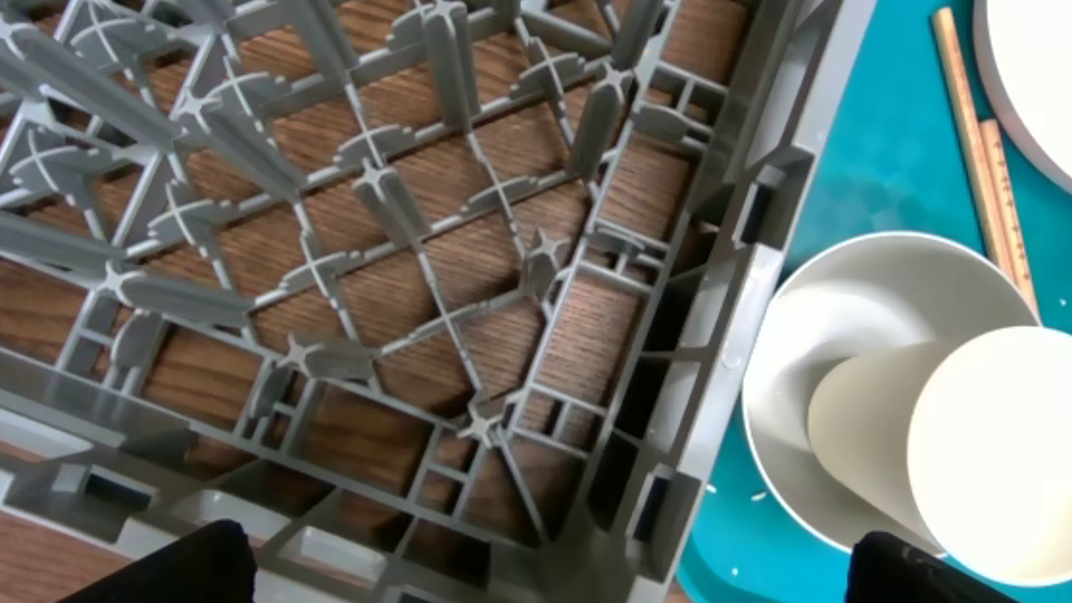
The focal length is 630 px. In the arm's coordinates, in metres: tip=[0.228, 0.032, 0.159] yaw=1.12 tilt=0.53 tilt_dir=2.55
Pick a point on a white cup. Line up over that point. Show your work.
White cup: pixel (980, 433)
Spot straight below the gripper: (519, 444)
Gap right in the picture ≈ 0.133 m
Gap up in the picture ≈ 0.012 m
Picture right, in the arm's axes = (cos(yaw), sin(yaw)) = (cos(1.12), sin(1.12)) = (0.436, 0.900)
Picture up, in the arm's axes = (-sin(yaw), cos(yaw)) = (-0.900, 0.436)
Move = gap right · picture right + gap up · picture up = 0.133 · (0.436, 0.900) + 0.012 · (-0.900, 0.436) = (0.047, 0.125) m
New position = tip + move = (0.228, 0.032) + (0.047, 0.125) = (0.275, 0.157) m
Length of the move = √(0.047² + 0.125²) = 0.134 m
Lined up before the move (within 0.02 m)? 0.134 ≥ 0.02, so no
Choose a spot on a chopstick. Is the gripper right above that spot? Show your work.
Chopstick: pixel (980, 135)
Spot straight below the gripper: (519, 444)
Gap right in the picture ≈ 0.201 m
Gap up in the picture ≈ 0.135 m
Picture right, in the arm's axes = (cos(yaw), sin(yaw)) = (cos(1.12), sin(1.12)) = (0.436, 0.900)
Picture up, in the arm's axes = (-sin(yaw), cos(yaw)) = (-0.900, 0.436)
Move = gap right · picture right + gap up · picture up = 0.201 · (0.436, 0.900) + 0.135 · (-0.900, 0.436) = (-0.034, 0.240) m
New position = tip + move = (0.228, 0.032) + (-0.034, 0.240) = (0.194, 0.272) m
Length of the move = √((-0.034)² + 0.240²) = 0.242 m
Lined up (within 0.02 m)? 0.242 ≥ 0.02, so no
